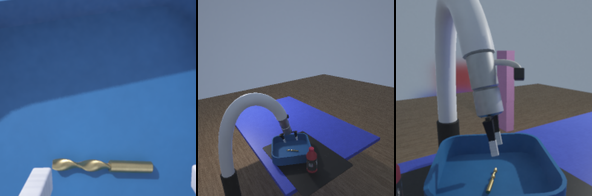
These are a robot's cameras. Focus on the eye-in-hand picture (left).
From this vantage point, how far off is the bin at pixel (92, 93), in m? Digits only. -> 0.226
Work out how far the surface at (44, 153) is from the camera's viewpoint. (Unit: m) Digits only. -> 0.219
Where along the depth axis is the surface at (54, 119), counting from the camera, in m? Digits only. -> 0.221
